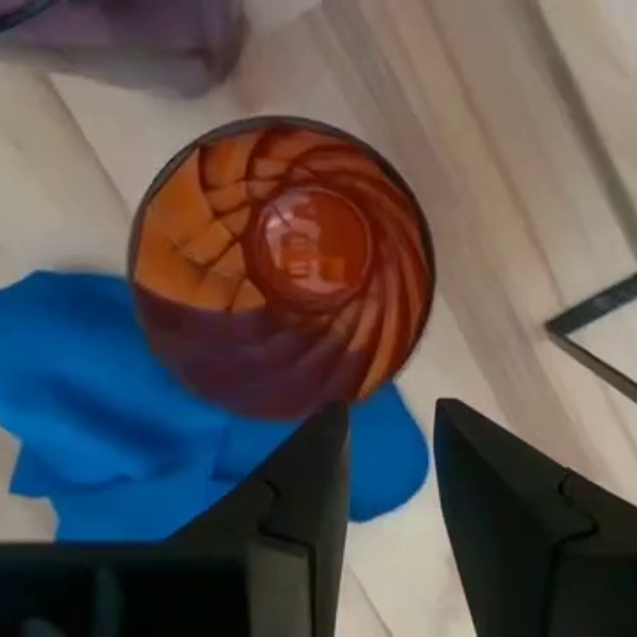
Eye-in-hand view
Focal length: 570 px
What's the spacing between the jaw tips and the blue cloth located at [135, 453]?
Roughly 19 centimetres.
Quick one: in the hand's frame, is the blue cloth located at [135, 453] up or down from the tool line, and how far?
9 centimetres down.
